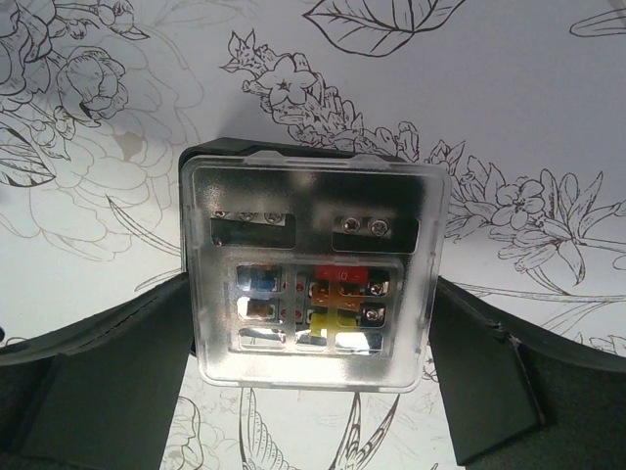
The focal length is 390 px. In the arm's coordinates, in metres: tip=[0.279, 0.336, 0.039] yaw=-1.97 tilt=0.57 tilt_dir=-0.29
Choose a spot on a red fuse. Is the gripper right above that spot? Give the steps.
Red fuse: pixel (353, 274)
Spot straight below the gripper: (301, 283)
Error right in the picture: about 0.020 m
Error up in the picture: about 0.013 m
Picture right, in the arm's axes = (cos(yaw), sin(yaw)) = (cos(-1.97), sin(-1.97)) = (-0.389, -0.921)
Picture up, in the arm's axes = (-sin(yaw), cos(yaw)) = (0.921, -0.389)
Move = error right * picture right + error up * picture up = 0.020 * (-0.389, -0.921) + 0.013 * (0.921, -0.389) = (0.004, -0.023) m
Target = tip + move = (0.279, 0.336) + (0.004, -0.023) = (0.283, 0.313) m
Length of the move = sqrt(0.004^2 + (-0.023)^2) = 0.023 m
Lined up (within 0.02 m)? 0.023 >= 0.02, so no
